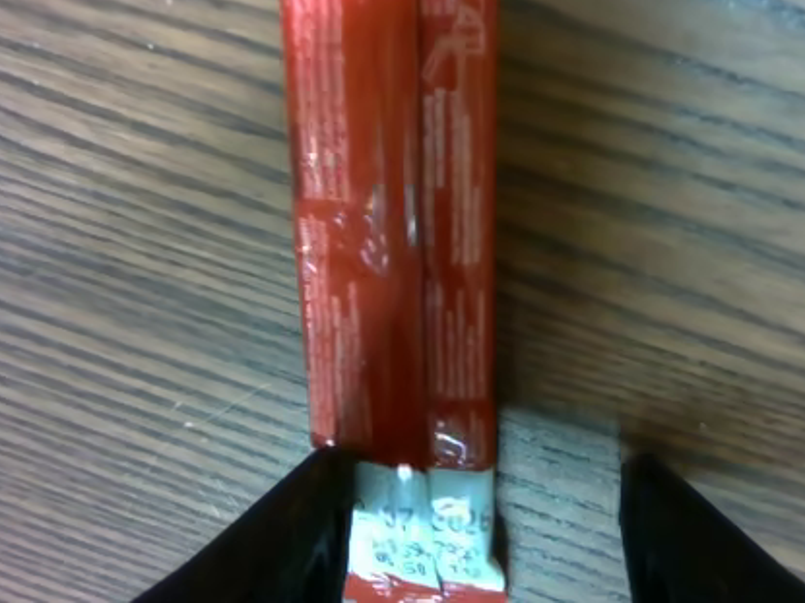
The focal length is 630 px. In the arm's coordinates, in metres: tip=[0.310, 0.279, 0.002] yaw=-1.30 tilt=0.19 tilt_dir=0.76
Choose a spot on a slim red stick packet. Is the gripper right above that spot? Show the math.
Slim red stick packet: pixel (396, 179)
Where the gripper would land: (492, 467)
Error right in the picture ≈ -0.014 m
Error up in the picture ≈ 0.045 m
Picture right, in the arm's axes = (cos(yaw), sin(yaw)) = (cos(-1.30), sin(-1.30)) = (0.267, -0.964)
Picture up, in the arm's axes = (-sin(yaw), cos(yaw)) = (0.964, 0.267)
Move = error right · picture right + error up · picture up = -0.014 · (0.267, -0.964) + 0.045 · (0.964, 0.267) = (0.040, 0.026) m
New position = tip + move = (0.310, 0.279) + (0.040, 0.026) = (0.350, 0.305) m
Distance to move = √(0.040² + 0.026²) = 0.048 m
Lined up (within 0.02 m)? 0.048 ≥ 0.02, so no
